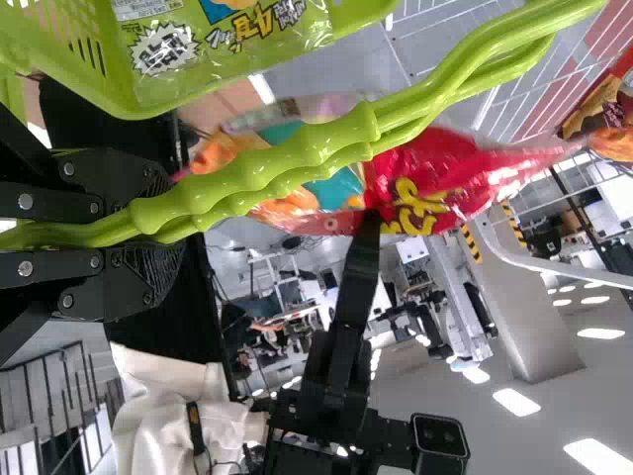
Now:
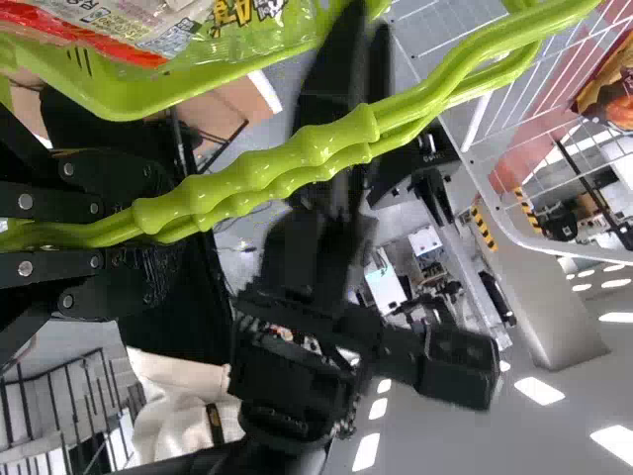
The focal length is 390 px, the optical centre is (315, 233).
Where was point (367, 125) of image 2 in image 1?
moved
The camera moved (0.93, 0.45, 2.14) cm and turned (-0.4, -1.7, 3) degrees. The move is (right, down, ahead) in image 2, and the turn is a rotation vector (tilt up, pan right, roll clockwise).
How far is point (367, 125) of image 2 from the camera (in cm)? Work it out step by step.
In image 1: it moved, so can't triangulate
Depth by eye ≈ 14.2 cm
